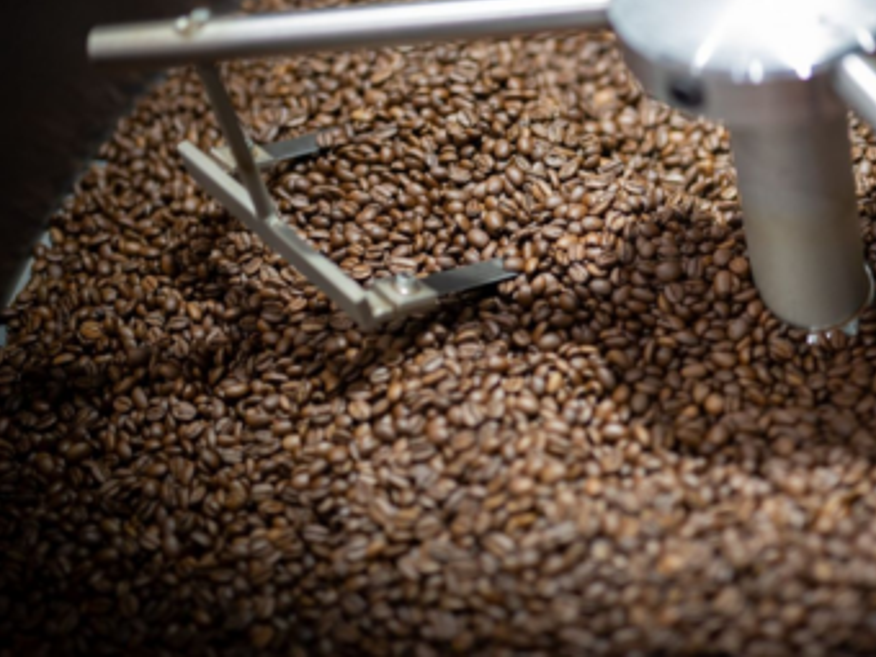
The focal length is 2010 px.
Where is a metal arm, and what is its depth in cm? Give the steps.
Pixel: (349, 29)
Opposite edges: (91, 50), (606, 9)
Apparent size = sqrt((606 - 91)^2 + (50 - 9)^2) = 517 px
True size: about 18.8 cm
Depth = focal length * true size / apparent size = 2010 * 18.8 / 517 = 73.1 cm
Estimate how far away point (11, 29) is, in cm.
90.4
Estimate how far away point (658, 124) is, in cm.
91.3
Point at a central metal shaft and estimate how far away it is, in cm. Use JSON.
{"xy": [776, 55], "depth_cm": 68.6}
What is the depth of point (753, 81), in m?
0.685
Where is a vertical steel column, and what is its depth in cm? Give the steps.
Pixel: (802, 220)
Opposite edges: (784, 127), (825, 328)
Apparent size = sqrt((825 - 784)^2 + (328 - 127)^2) = 205 px
True size: about 7.8 cm
Depth = focal length * true size / apparent size = 2010 * 7.8 / 205 = 76.5 cm
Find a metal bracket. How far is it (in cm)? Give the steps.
Pixel: (295, 246)
Opposite edges: (181, 142), (434, 307)
Apparent size = sqrt((434 - 181)^2 + (307 - 142)^2) = 302 px
True size: about 12.2 cm
Depth = focal length * true size / apparent size = 2010 * 12.2 / 302 = 81.2 cm
